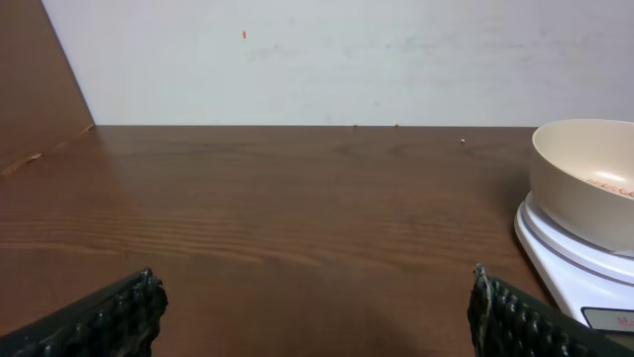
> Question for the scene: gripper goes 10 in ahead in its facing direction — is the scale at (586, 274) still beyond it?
No.
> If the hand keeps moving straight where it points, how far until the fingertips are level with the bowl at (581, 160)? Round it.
10 in along the approach axis.
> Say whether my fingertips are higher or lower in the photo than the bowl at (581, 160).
The fingertips are lower in the photo.
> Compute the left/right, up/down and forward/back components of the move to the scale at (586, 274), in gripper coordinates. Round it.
Move the gripper 9 in to the right, 5 in down and 5 in forward.
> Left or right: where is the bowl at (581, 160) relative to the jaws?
Going by the photo, right.
